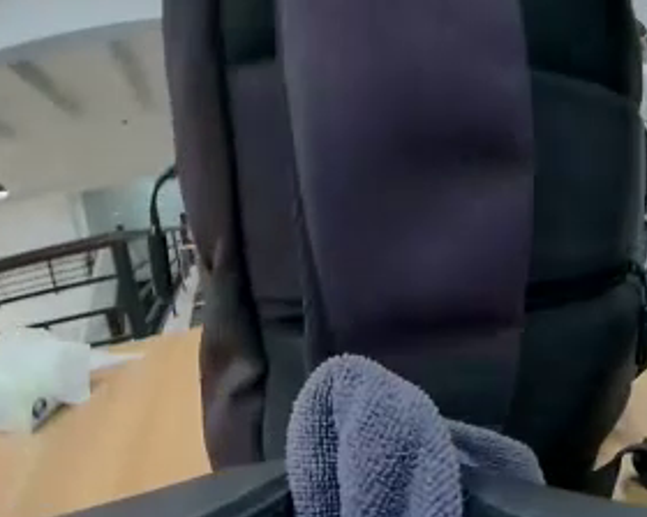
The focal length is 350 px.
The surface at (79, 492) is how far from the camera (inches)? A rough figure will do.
Close to 10 inches.
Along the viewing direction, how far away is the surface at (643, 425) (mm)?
Approximately 212 millimeters.
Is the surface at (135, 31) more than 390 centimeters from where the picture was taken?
nope
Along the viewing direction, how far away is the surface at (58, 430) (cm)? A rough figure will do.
34 centimeters, roughly.
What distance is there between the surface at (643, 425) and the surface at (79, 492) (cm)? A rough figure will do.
~50 centimeters
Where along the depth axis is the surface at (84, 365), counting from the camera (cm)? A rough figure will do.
Roughly 45 centimeters from the viewpoint.
